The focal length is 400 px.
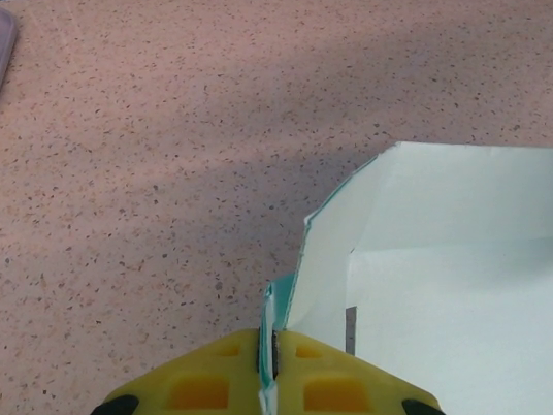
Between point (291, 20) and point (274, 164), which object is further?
point (291, 20)

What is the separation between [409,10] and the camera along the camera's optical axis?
1.292ft

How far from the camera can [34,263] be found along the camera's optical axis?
23.6 cm

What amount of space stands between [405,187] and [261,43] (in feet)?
0.940

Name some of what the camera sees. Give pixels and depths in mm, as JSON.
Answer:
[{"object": "paper box blank", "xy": [450, 269], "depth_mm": 143}]

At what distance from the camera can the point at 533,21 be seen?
391 mm

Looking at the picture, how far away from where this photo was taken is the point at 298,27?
1.225 feet

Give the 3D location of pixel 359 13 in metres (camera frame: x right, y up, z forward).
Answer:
(0.080, 0.187, 0.388)

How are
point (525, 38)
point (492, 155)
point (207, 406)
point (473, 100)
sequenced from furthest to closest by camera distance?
point (525, 38), point (473, 100), point (492, 155), point (207, 406)

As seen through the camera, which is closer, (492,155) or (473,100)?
(492,155)

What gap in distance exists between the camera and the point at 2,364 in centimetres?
20.5

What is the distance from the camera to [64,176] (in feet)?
0.892

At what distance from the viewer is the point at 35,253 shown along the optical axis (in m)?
0.240

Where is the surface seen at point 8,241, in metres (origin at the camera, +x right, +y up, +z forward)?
(-0.167, -0.021, 0.244)

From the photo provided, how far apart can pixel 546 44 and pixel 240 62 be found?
0.280m

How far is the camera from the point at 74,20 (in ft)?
1.210

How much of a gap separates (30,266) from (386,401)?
0.240m

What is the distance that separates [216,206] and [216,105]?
0.094 metres
